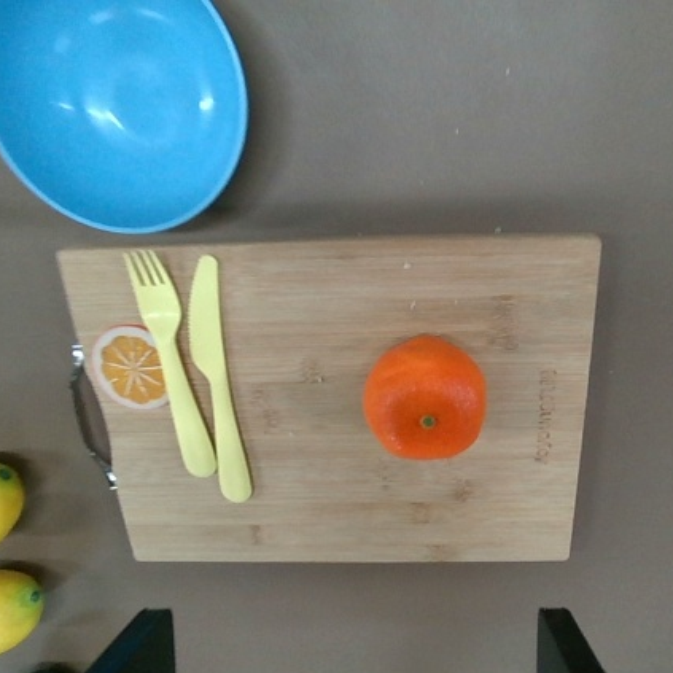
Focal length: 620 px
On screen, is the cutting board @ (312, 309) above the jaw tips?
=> Yep.
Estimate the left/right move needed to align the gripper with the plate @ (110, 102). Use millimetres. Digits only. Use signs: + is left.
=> 147
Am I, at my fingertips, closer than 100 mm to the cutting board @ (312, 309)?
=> Nope.
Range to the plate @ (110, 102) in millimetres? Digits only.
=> 336
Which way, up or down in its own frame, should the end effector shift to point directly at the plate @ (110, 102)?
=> up
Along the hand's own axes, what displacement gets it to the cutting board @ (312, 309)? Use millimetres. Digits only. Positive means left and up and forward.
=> [42, 92, 228]
